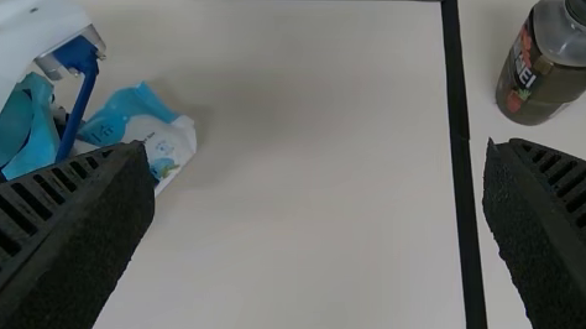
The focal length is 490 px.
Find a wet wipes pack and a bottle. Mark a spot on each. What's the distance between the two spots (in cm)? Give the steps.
Wet wipes pack: pixel (134, 114), depth ≈ 40.9 cm
Bottle: pixel (565, 46), depth ≈ 36.9 cm
Gap in the image plane ≈ 35.1 cm
Depth gap = 40.9 − 36.9 = 4.0 cm
Straight-line distance = √(gap in the image plane² + depth gap²) = √(35.1² + 4.0²) = 35.3 cm
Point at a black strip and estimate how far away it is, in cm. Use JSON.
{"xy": [453, 42], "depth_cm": 52.3}
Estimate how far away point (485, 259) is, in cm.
42.7
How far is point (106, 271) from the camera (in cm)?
9.0
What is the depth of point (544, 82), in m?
0.401
